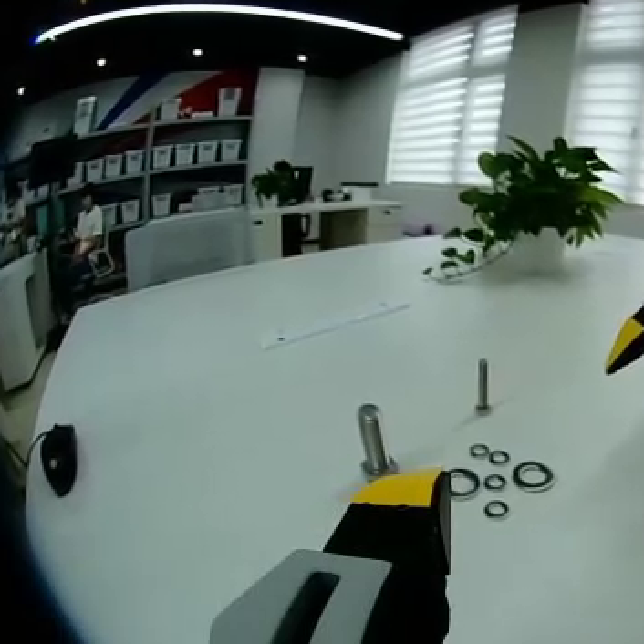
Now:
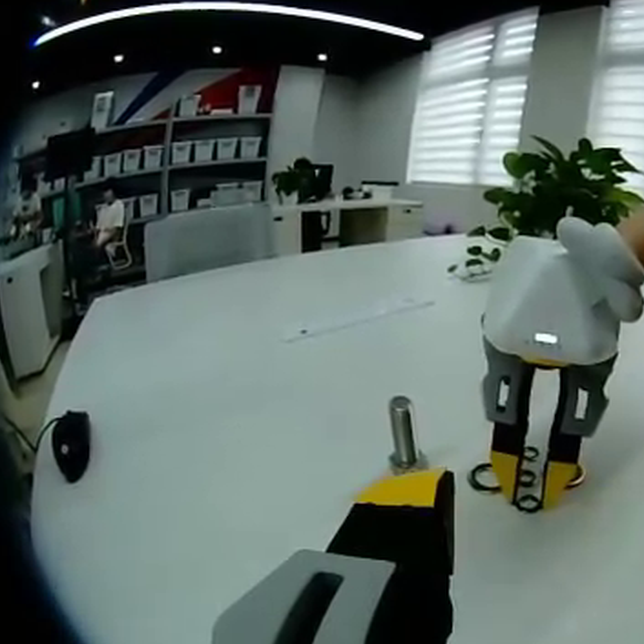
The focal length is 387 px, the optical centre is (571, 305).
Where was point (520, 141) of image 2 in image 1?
[499, 140]
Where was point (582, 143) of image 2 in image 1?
[558, 142]
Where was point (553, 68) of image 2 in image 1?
[531, 66]
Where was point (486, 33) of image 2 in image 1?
[465, 32]
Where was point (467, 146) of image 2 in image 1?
[446, 146]
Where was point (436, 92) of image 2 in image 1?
[415, 92]
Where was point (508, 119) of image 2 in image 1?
[486, 118]
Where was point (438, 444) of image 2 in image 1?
[409, 450]
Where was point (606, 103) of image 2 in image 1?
[584, 101]
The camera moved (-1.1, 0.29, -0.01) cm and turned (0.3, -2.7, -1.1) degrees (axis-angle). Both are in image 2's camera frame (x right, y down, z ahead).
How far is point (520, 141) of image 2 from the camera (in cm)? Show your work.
Same point in image 1: (499, 140)
Lens distortion: too large to triangulate
Depth by eye ≈ 288.4 cm
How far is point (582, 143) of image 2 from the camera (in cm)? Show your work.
Same point in image 1: (558, 142)
Lens distortion: too large to triangulate
Depth by eye ≈ 96.6 cm
